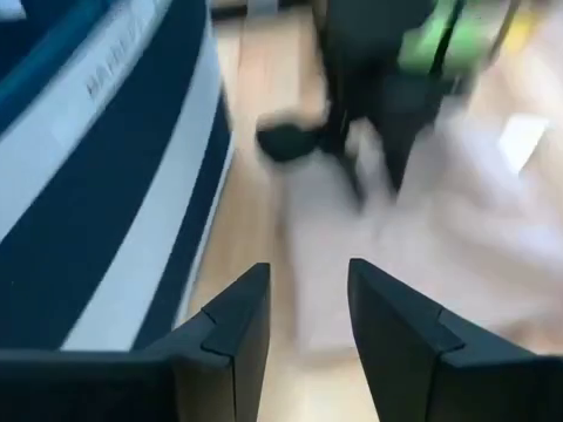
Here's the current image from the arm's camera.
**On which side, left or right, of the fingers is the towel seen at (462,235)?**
right

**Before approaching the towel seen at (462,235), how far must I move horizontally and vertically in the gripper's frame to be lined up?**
15.0 centimetres to the right, 7.3 centimetres down

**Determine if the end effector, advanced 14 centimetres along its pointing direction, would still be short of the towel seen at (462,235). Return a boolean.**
true

